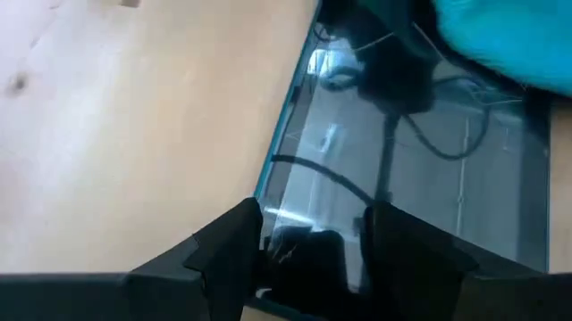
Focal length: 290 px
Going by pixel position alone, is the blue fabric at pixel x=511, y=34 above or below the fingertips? The blue fabric at pixel x=511, y=34 appears above the fingertips in the picture.
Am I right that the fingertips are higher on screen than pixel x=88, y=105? No.
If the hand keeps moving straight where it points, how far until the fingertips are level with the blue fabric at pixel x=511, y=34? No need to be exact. 4cm more.
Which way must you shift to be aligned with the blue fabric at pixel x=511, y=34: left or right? Right, no doubt.
